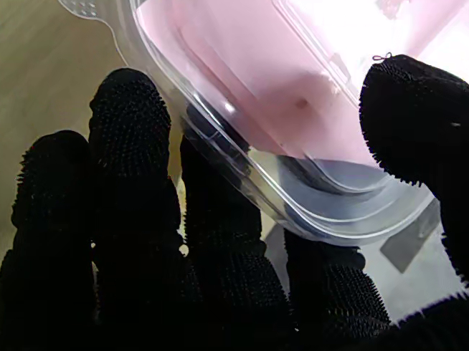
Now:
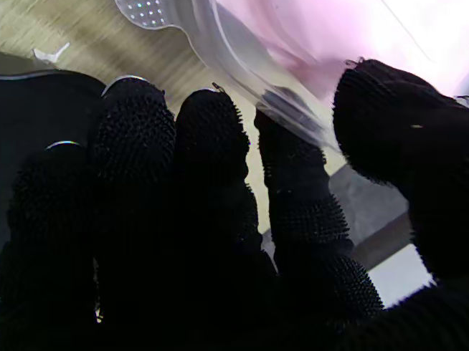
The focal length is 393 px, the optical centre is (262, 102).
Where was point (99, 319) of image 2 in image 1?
on the gripper
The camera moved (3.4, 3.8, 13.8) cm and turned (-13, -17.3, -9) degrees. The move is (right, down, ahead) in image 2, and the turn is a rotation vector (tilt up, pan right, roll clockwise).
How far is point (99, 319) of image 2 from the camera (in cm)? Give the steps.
Match in image 1: it moves with the camera, so can't triangulate
Estimated depth ~ 8.9 cm
